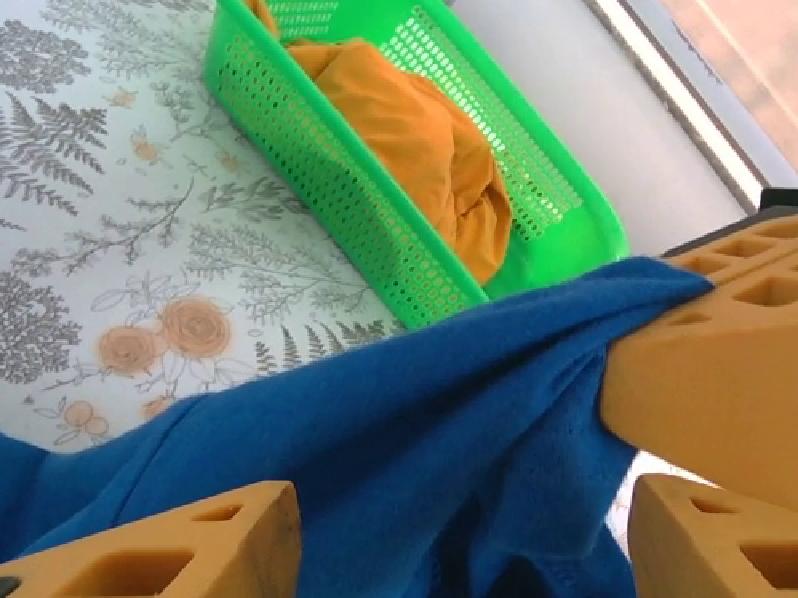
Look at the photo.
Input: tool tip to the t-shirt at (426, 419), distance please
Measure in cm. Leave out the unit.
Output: 2
